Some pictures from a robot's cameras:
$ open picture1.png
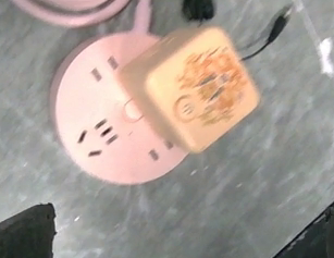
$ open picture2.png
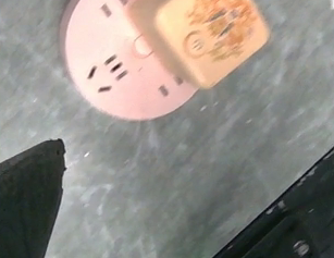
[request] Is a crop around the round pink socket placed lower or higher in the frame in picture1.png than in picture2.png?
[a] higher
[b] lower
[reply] [b] lower
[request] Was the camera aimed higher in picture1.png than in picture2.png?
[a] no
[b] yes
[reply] [b] yes
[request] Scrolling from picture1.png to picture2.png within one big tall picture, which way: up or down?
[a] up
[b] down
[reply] [b] down
